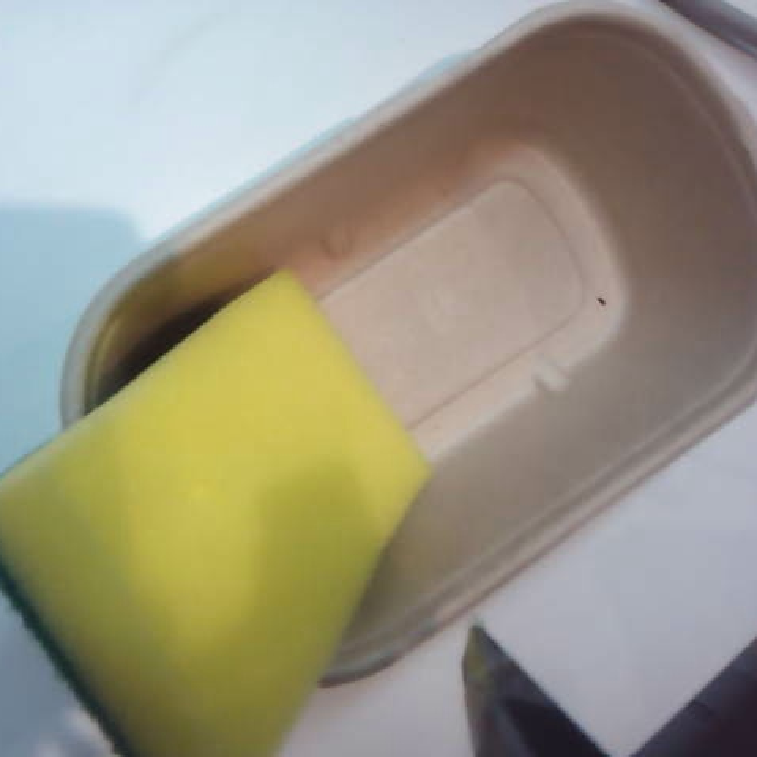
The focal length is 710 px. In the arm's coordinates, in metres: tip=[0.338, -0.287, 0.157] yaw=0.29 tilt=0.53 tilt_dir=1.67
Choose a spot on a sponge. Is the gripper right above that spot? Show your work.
Sponge: at (188, 544)
Where the gripper would land: (205, 580)
Offset right in the image ≈ -0.003 m
Offset up in the image ≈ 0.006 m
Image right, in the arm's axes = (cos(yaw), sin(yaw)) = (cos(0.29), sin(0.29)) = (0.958, 0.286)
Image up, in the arm's axes = (-sin(yaw), cos(yaw)) = (-0.286, 0.958)
Move = offset right × image right + offset up × image up = -0.003 × (0.958, 0.286) + 0.006 × (-0.286, 0.958) = (-0.005, 0.005) m
New position = tip + move = (0.338, -0.287) + (-0.005, 0.005) = (0.333, -0.282) m
Distance to move = √((-0.005)² + 0.005²) = 0.007 m
Lined up (within 0.02 m)? 0.007 < 0.02, so yes
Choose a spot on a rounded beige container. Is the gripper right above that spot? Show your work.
Rounded beige container: at (530, 240)
Where the gripper would land: (205, 580)
Offset right in the image ≈ 0.101 m
Offset up in the image ≈ 0.087 m
Image right, in the arm's axes = (cos(yaw), sin(yaw)) = (cos(0.29), sin(0.29)) = (0.958, 0.286)
Image up, in the arm's axes = (-sin(yaw), cos(yaw)) = (-0.286, 0.958)
Move = offset right × image right + offset up × image up = 0.101 × (0.958, 0.286) + 0.087 × (-0.286, 0.958) = (0.072, 0.112) m
New position = tip + move = (0.338, -0.287) + (0.072, 0.112) = (0.410, -0.175) m
Distance to move = √(0.072² + 0.112²) = 0.133 m
Lined up (within 0.02 m)? 0.133 ≥ 0.02, so no
